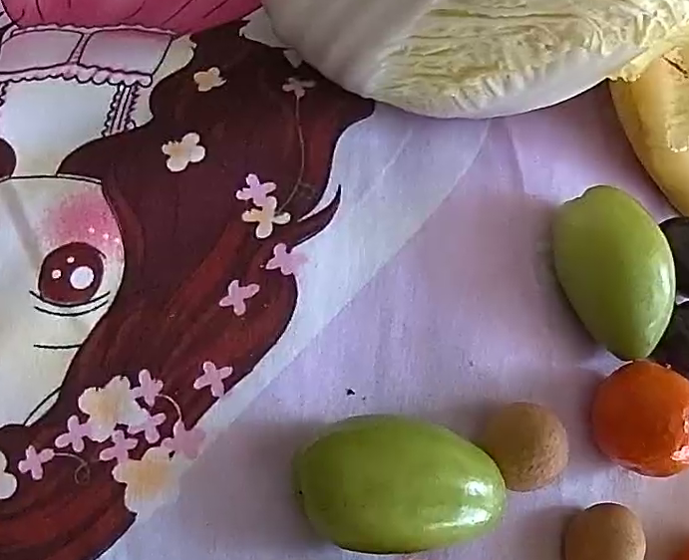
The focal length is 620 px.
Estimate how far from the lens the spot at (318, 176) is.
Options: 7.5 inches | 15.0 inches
7.5 inches

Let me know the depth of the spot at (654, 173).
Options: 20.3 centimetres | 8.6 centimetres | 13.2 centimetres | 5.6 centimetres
20.3 centimetres

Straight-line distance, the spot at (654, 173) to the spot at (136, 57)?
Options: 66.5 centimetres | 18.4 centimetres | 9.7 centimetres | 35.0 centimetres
18.4 centimetres

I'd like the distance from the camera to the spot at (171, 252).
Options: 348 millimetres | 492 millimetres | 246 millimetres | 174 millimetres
174 millimetres

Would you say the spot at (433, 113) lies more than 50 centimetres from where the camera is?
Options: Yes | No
No

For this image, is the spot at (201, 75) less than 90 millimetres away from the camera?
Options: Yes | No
No

